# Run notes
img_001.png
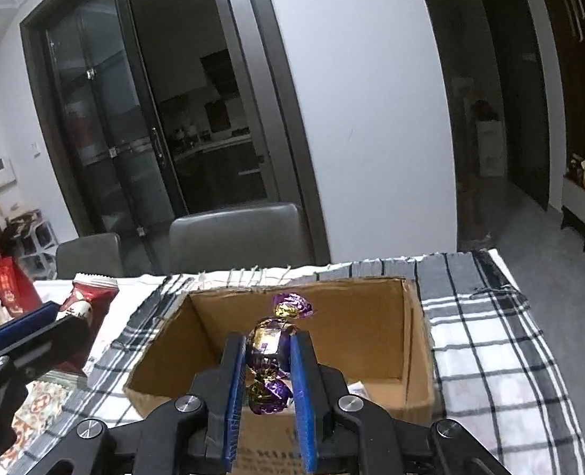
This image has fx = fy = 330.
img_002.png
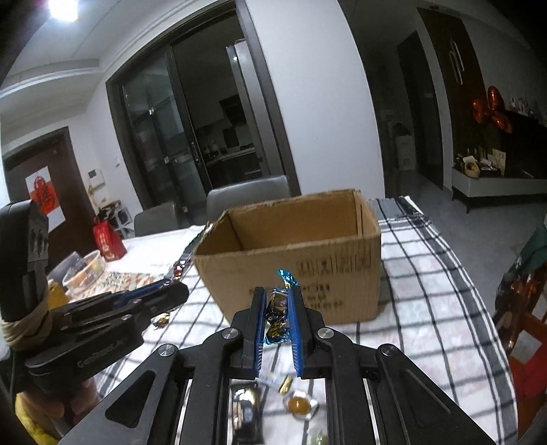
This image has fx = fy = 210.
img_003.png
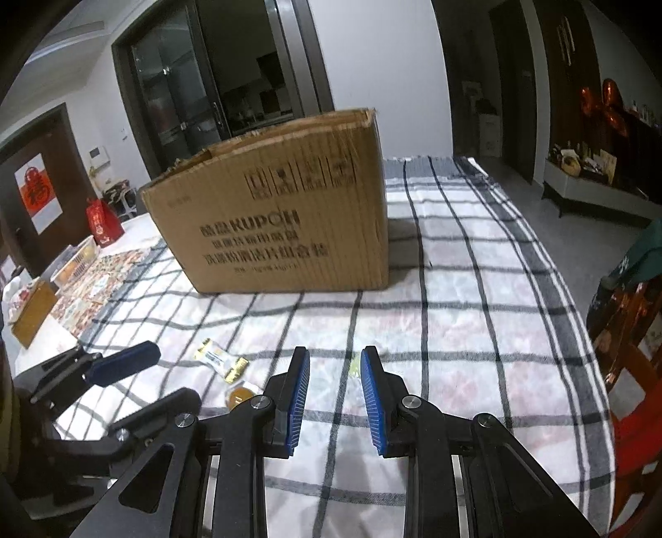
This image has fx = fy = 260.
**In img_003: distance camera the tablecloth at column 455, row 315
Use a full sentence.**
The tablecloth at column 455, row 315 is at a depth of 20 centimetres.

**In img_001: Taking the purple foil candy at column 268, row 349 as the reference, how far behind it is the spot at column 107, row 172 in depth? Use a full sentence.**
Subtracting the depth of the purple foil candy at column 268, row 349 from that of the spot at column 107, row 172 gives 159 centimetres.

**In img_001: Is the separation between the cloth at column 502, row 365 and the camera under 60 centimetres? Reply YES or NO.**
YES

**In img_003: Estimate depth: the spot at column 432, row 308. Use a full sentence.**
The spot at column 432, row 308 lies at roughly 21 centimetres from the camera.

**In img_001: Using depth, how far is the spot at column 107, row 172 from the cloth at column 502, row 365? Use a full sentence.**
The distance separating the spot at column 107, row 172 and the cloth at column 502, row 365 is roughly 202 centimetres.

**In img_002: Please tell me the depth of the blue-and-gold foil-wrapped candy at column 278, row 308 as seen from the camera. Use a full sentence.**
The camera is separated from the blue-and-gold foil-wrapped candy at column 278, row 308 by 12 centimetres.

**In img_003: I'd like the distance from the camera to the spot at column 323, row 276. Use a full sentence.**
The camera's distance to the spot at column 323, row 276 comes out to 24 centimetres.

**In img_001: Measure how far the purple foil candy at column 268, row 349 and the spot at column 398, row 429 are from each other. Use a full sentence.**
The purple foil candy at column 268, row 349 and the spot at column 398, row 429 sit about 6 centimetres from each other.

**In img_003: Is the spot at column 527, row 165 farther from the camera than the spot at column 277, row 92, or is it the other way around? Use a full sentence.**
Of the spot at column 527, row 165 and the spot at column 277, row 92, the camera is farther from the spot at column 277, row 92.

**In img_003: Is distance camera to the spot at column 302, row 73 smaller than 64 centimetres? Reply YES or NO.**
NO

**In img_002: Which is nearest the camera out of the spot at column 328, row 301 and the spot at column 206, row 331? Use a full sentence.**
Of the spot at column 328, row 301 and the spot at column 206, row 331, the one in front from the camera's view is the spot at column 328, row 301.

